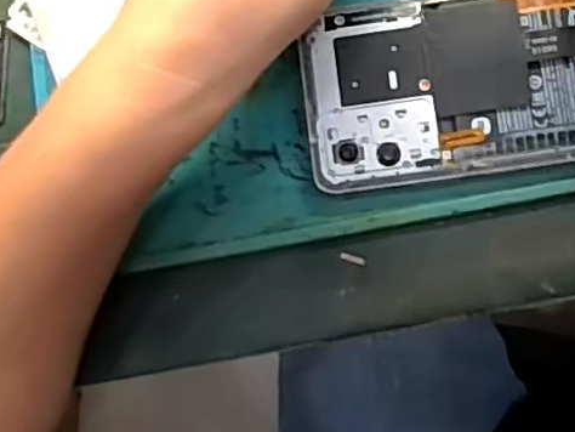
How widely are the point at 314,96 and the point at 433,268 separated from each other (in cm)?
8.2

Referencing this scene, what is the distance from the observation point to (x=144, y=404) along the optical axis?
3.504 feet

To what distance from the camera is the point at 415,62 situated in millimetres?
288

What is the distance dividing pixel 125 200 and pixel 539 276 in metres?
0.151

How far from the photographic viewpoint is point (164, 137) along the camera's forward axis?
243 millimetres

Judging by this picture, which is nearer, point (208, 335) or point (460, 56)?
point (460, 56)

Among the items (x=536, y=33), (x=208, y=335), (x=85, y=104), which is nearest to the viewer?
(x=85, y=104)

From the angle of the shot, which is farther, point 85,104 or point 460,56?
point 460,56

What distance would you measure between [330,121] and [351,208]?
0.035 meters

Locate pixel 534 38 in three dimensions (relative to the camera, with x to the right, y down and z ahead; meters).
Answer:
(0.095, -0.069, 0.277)

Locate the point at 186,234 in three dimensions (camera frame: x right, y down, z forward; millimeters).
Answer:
(-39, 7, 311)

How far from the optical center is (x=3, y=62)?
1.098 ft

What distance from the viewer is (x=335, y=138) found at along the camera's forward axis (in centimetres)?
29.2

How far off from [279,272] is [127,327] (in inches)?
2.47

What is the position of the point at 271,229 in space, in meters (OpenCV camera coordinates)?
(-0.005, 0.005, 0.305)

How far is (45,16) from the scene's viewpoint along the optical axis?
0.329 metres

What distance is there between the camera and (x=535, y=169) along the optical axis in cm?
27.8

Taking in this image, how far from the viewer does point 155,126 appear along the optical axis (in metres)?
0.240

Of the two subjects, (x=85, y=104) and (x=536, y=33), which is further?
(x=536, y=33)

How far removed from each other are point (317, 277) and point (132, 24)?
12.0 cm

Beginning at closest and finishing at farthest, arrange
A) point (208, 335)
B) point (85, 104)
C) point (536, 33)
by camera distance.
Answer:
point (85, 104)
point (536, 33)
point (208, 335)

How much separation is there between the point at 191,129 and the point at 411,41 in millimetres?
98

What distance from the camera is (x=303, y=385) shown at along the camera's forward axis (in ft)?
1.696
